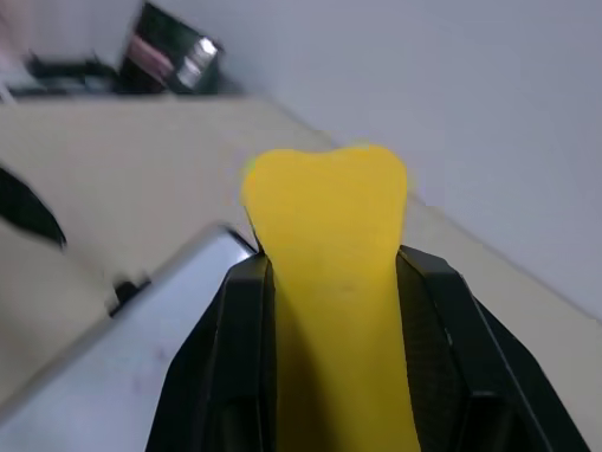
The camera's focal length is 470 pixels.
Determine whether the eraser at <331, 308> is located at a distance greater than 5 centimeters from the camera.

yep

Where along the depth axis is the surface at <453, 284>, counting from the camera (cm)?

7.7 centimeters

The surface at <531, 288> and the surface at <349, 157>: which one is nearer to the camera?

the surface at <349, 157>

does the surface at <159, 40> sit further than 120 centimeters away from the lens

nope

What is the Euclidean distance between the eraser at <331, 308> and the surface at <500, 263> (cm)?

58.7 centimeters

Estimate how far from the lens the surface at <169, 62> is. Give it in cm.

88.7 centimeters

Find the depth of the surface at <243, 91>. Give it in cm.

86.9 centimeters

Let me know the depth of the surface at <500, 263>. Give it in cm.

61.8 centimeters

